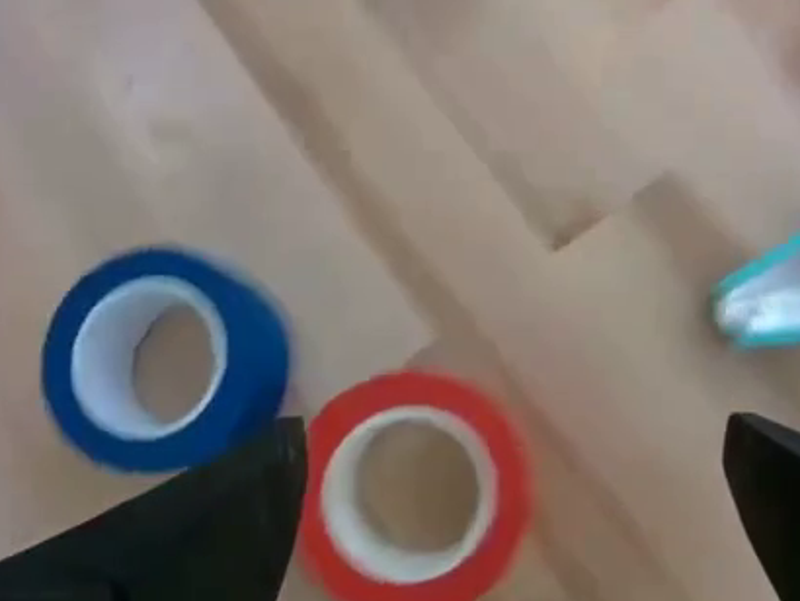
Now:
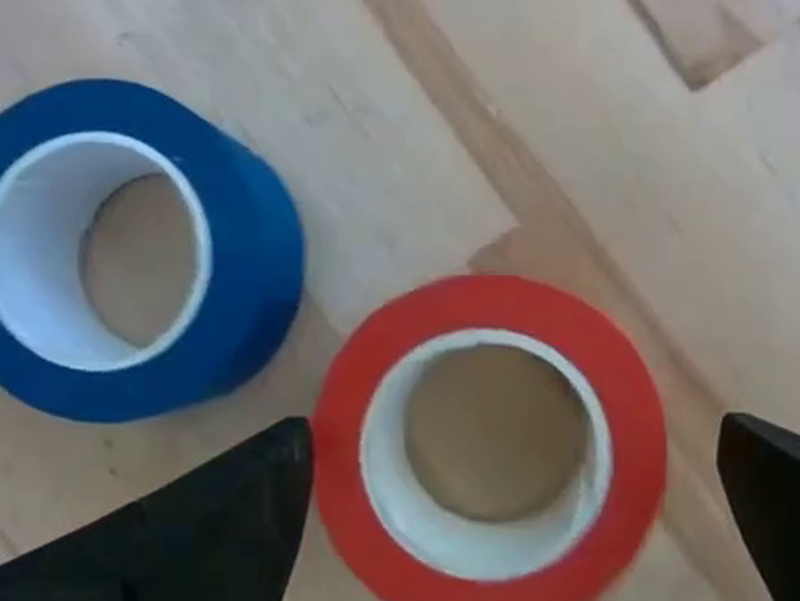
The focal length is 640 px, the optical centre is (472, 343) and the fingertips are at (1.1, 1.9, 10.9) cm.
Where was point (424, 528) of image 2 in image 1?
[366, 550]
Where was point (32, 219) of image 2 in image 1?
[106, 338]
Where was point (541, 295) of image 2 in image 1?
[451, 384]
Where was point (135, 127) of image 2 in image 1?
[178, 275]
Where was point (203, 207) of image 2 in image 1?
[223, 323]
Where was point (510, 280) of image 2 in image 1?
[431, 374]
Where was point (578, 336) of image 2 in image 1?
[469, 412]
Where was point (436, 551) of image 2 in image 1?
[373, 565]
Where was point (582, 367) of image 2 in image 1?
[477, 434]
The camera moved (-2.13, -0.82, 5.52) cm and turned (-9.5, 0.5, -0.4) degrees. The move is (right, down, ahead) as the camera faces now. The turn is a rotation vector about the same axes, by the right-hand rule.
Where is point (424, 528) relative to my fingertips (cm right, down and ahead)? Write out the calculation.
Same point in image 1: (366, 550)
Lens distortion: small
With the camera's turn undone = (366, 550) rotated by (9.5, -0.5, 0.4) degrees = (363, 437)
Parallax in y = 437 - 528 = -91 px
Pixels from centre = 437 - 343 = 94 px
Depth = (focal length * move down - pixels from centre * move ahead) / parallax = (640 * (-0.82) - 94 * 5.52) / (-91) = (-524.8 - 518.88) / (-91) = -1043.68 / (-91) = 11.5 cm
Right of the camera = (x - centre x) * depth / focal length = (424 - 472) * 11.5 / 640 = -0.9 cm
Down from the camera = (y - centre y) * depth / focal length = (528 - 343) * 11.5 / 640 = 3.3 cm
Offset = (right, down, depth) - fingertips = (-0.9, 3.3, 11.5) - (1.1, 1.9, 10.9) = (-2.0, 1.4, 0.6) cm
Between the fingers? maybe
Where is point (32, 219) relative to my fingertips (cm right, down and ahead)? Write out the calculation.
Same point in image 1: (106, 338)
Lens distortion: small
With the camera's turn undone = (106, 338) rotated by (9.5, -0.5, 0.4) degrees = (93, 228)
Parallax in x = 93 - 32 = 61 px
Pixels from centre = 93 - 472 = -379 px
Depth = (focal length * move right - pixels from centre * move ahead) / parallax = (640 * (-2.13) - (-379) * 5.52) / 61 = (-1363.2 - (-2092.08)) / 61 = 728.88 / 61 = 11.9 cm
Right of the camera ≈ -8.3 cm
Down from the camera ≈ -2.4 cm
Offset = (right, down, depth) - fingertips = (-8.3, -2.4, 11.9) - (1.1, 1.9, 10.9) = (-9.4, -4.3, 1.0) cm
Between the fingers? no
